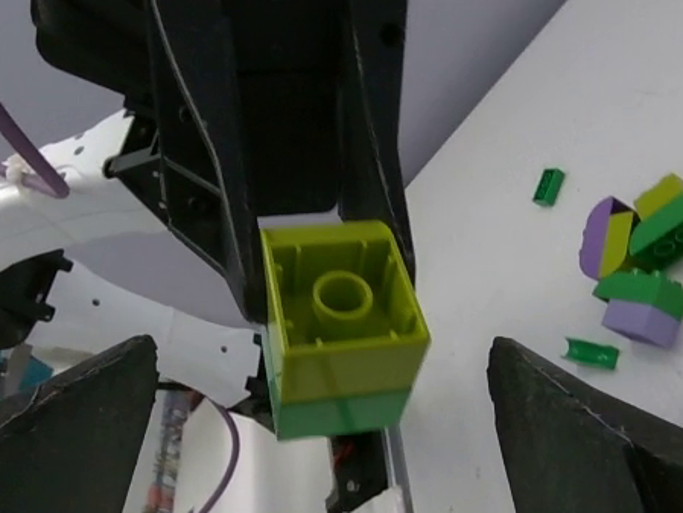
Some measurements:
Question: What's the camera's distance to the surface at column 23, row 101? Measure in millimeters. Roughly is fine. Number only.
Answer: 678

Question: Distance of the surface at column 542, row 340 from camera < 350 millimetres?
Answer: No

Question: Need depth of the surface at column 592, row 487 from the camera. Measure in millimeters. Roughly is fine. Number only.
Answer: 85

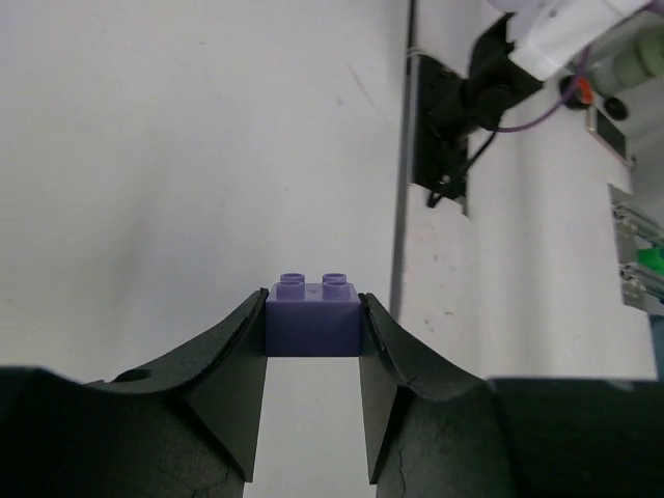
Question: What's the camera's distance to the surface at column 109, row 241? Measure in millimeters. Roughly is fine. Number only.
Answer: 308

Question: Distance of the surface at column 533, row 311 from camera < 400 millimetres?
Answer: No

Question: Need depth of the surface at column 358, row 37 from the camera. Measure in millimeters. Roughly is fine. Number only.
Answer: 504

